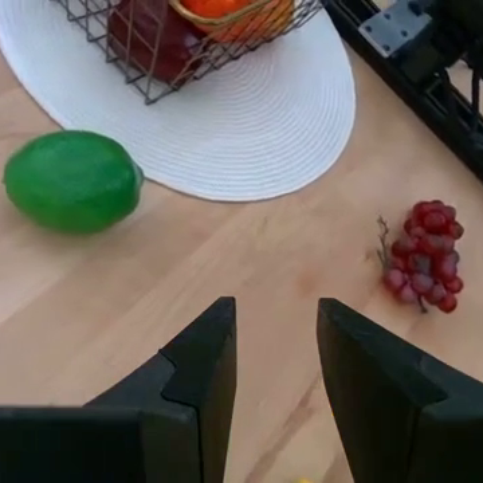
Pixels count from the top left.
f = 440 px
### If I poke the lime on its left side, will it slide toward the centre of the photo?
yes

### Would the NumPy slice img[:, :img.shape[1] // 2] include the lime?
yes

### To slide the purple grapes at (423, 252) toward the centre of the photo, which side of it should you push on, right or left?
right

